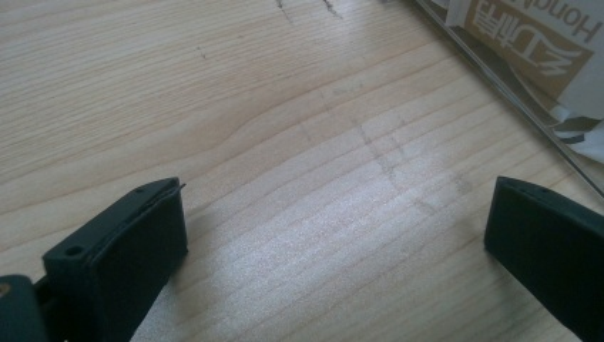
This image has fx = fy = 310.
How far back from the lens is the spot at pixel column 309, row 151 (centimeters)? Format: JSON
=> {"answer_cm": 11.9}
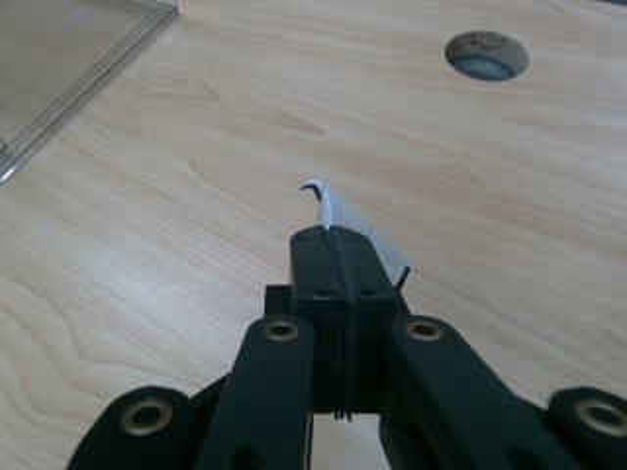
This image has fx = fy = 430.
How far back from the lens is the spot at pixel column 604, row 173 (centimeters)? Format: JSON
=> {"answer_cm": 22.0}
